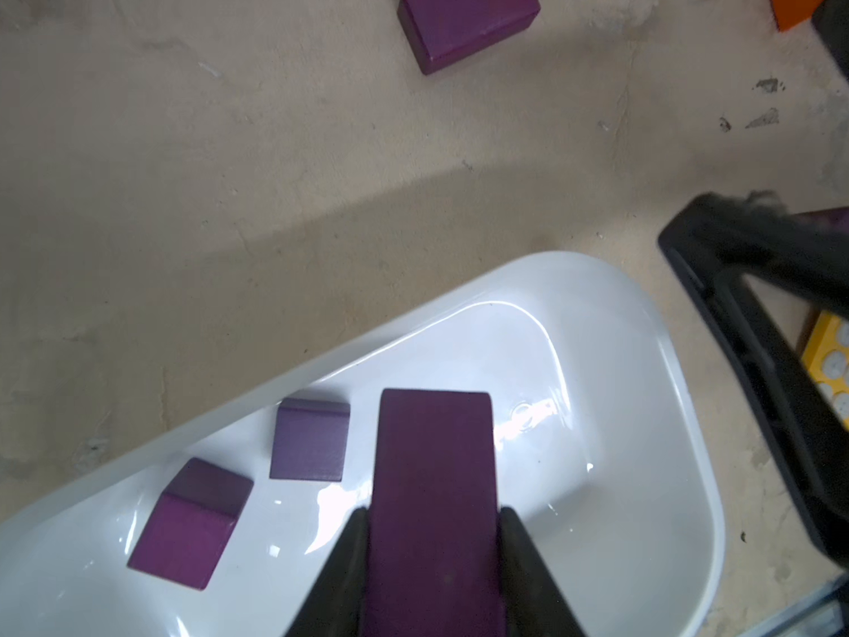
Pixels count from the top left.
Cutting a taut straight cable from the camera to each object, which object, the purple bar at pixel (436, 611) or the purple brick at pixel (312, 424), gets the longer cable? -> The purple brick
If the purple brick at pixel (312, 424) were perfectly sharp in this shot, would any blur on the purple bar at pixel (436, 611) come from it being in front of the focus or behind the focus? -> In front of the focus
